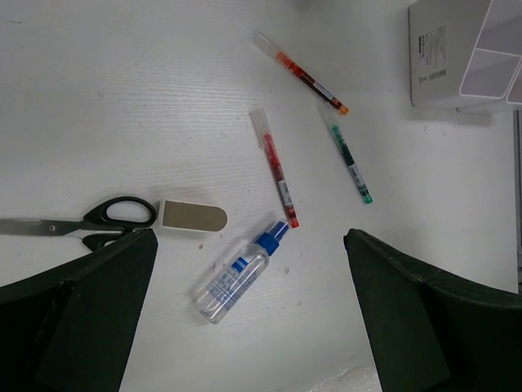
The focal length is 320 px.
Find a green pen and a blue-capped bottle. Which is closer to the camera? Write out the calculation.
Green pen: pixel (327, 113), depth ≈ 39.0 cm
Blue-capped bottle: pixel (223, 291), depth ≈ 31.7 cm
Compare the depths: 31.7 < 39.0
Answer: blue-capped bottle
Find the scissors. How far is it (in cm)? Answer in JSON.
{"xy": [96, 220], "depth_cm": 28.8}
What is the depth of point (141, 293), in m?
0.13
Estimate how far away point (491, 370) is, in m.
0.06
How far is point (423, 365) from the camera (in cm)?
8.2
